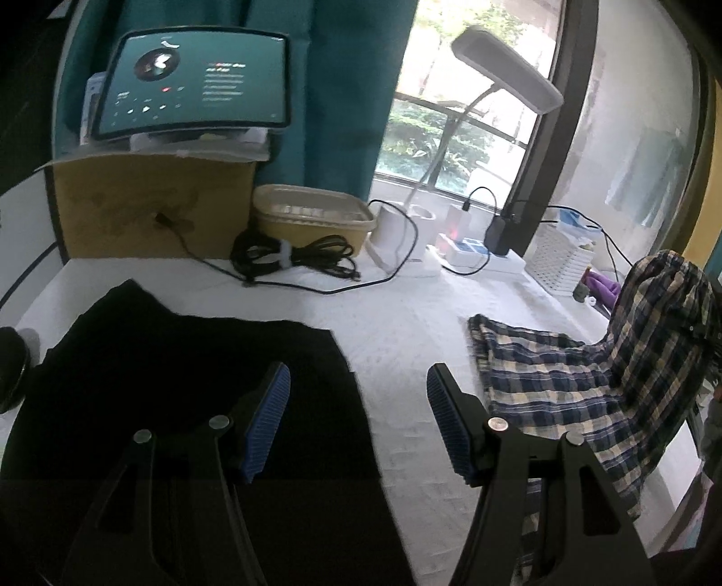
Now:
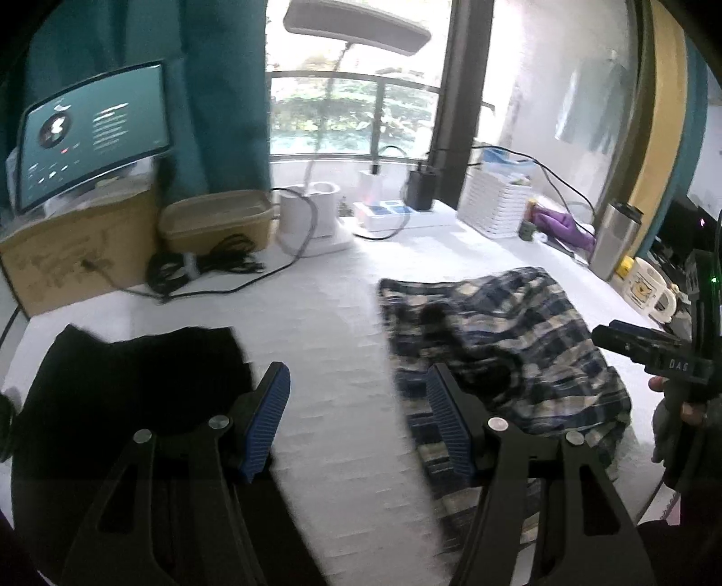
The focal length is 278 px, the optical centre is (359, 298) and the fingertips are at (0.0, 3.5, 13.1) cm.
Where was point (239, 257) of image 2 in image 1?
[334, 260]
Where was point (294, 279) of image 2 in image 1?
[389, 295]
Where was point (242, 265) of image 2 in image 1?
[337, 269]
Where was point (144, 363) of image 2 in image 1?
[221, 348]
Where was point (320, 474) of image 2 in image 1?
[421, 493]
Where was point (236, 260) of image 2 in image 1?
[330, 261]
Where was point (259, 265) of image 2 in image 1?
[356, 273]
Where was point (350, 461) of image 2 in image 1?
[446, 482]
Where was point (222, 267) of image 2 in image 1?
[314, 265]
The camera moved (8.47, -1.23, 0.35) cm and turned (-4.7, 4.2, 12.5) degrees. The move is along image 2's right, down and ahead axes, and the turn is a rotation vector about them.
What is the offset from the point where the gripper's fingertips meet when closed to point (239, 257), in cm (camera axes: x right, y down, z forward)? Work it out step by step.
Same point in image 1: (334, 260)
Lens distortion: too large to triangulate
Depth by eye ≈ 32.5 cm
Right of the camera ≈ -15.0 cm
Down from the camera ≈ -5.2 cm
From the fingertips = (right, down, depth) - fingertips = (-15.0, -5.2, 32.5) - (0.0, 3.5, 13.1) = (-15.0, -8.7, 19.4) cm
Between the fingers? no
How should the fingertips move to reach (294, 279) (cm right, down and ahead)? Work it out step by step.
Same point in image 1: (389, 295)
Lens distortion: small
With the camera's turn undone = (389, 295) rotated by (4.7, -4.2, -12.5) degrees = (365, 268)
Disparity in x = 365 - 294 = 71 px
Pixels from centre = 365 - 359 = 6 px
Depth = (focal length * move right - pixels from centre * move ahead) / disparity = (278 * 8.47 - 6 * 0.35) / 71 = (2354.66 - 2.1) / 71 = 2352.56 / 71 = 33.1 cm
Right of the camera ≈ -7.8 cm
Down from the camera ≈ -2.4 cm
From the fingertips = (right, down, depth) - fingertips = (-7.8, -2.4, 33.1) - (0.0, 3.5, 13.1) = (-7.8, -5.9, 20.0) cm
Between the fingers? no
